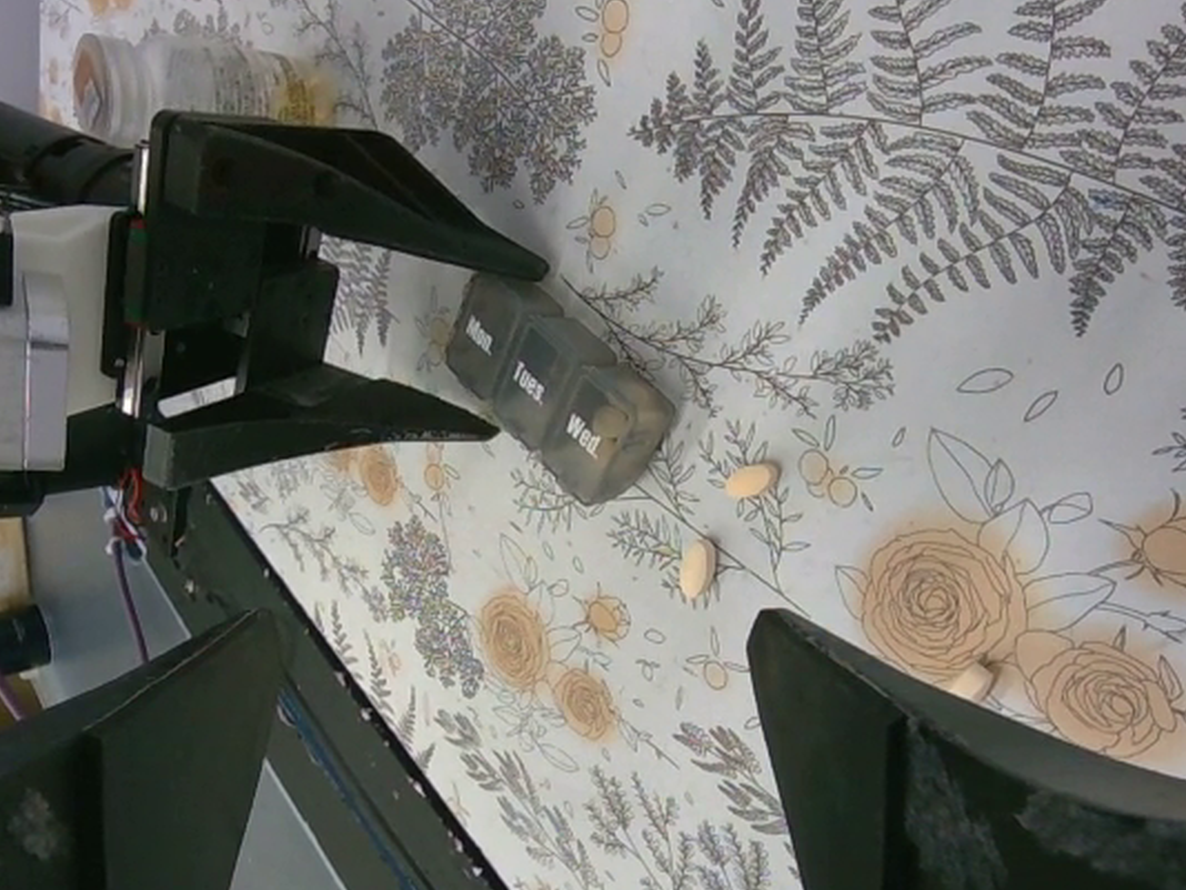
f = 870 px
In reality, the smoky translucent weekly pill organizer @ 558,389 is 44 mm wide.
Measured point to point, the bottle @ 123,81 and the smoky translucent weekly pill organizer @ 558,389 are 209 mm apart.
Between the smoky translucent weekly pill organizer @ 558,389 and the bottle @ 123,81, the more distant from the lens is the bottle.
